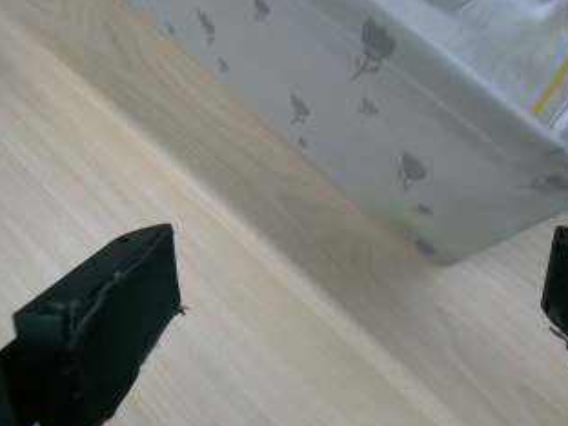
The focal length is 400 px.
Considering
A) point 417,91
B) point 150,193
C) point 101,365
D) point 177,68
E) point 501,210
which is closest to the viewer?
point 101,365

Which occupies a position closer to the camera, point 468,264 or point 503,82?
point 468,264

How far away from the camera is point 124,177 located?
0.36 metres

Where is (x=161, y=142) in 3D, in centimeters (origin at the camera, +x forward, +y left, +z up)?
(37.2, 11.0, 6.4)

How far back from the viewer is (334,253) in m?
0.33

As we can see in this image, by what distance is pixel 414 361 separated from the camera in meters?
0.30

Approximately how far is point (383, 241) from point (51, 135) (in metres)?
0.32

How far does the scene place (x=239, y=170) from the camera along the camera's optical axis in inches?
14.09

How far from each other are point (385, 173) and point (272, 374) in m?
0.17

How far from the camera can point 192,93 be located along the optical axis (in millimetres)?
385

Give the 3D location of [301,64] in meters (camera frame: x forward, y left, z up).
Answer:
(0.243, -0.011, 0.091)

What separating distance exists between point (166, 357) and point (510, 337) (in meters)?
0.27

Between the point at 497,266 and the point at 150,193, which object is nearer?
the point at 497,266

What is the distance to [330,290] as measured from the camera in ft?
1.05

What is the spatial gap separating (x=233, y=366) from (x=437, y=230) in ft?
0.61

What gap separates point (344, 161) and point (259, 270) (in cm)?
11.4

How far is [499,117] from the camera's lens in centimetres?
14.9

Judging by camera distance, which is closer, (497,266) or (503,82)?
(497,266)

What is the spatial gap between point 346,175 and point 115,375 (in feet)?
0.87

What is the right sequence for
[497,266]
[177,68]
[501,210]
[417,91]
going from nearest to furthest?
[417,91]
[501,210]
[497,266]
[177,68]

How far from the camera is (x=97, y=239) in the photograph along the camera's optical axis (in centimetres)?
35.0

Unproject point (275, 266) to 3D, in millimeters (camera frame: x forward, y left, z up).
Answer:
(330, 6, -44)

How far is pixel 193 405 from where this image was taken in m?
0.30
